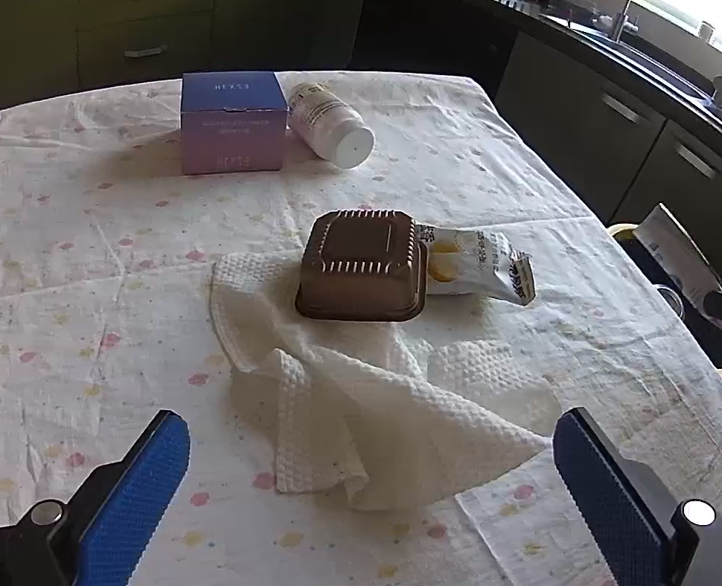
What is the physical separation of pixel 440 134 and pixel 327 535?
0.39 meters

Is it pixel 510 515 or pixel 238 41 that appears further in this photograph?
pixel 238 41

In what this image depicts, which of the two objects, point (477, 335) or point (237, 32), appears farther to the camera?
point (237, 32)

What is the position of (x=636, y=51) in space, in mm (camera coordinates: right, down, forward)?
(802, -707, 1026)

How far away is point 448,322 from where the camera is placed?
26.9 cm

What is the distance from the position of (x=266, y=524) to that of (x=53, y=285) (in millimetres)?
183

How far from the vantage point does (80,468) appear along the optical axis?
16.5cm

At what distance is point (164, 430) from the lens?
0.315 ft

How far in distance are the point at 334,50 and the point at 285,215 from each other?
55.12 inches

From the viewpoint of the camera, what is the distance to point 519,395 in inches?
7.73

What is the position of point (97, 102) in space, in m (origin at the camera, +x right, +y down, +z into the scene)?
(-0.235, -0.170, 0.334)

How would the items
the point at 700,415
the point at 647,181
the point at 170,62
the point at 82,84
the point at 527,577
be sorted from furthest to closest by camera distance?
the point at 170,62
the point at 82,84
the point at 647,181
the point at 700,415
the point at 527,577

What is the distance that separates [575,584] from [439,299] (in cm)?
18.3

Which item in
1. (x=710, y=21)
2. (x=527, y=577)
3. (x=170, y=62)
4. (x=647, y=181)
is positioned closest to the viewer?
(x=527, y=577)

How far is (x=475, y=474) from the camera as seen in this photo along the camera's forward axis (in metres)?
0.17

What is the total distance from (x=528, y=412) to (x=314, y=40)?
5.519 ft

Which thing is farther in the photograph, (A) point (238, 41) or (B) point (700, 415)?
(A) point (238, 41)

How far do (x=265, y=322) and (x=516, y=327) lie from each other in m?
0.15

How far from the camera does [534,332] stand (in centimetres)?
27.7

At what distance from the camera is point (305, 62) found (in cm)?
158.9

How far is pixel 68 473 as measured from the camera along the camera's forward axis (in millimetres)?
162

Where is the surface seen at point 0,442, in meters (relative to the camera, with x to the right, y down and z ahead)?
(-0.171, 0.071, 0.159)

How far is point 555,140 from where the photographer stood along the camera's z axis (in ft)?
2.99
